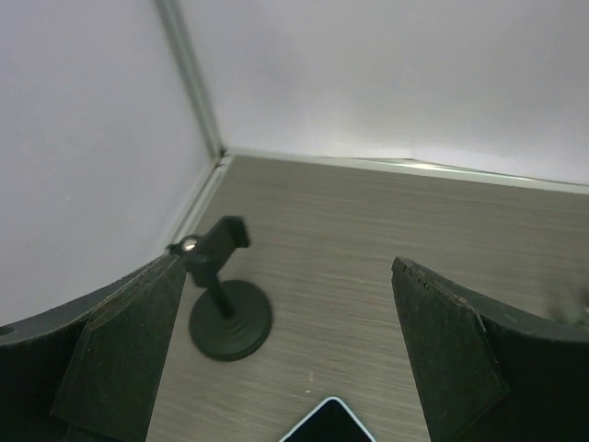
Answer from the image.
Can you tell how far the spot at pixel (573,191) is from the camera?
0.578m
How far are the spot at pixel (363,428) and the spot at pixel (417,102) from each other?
0.463m
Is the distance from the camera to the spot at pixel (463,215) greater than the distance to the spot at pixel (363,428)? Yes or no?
yes
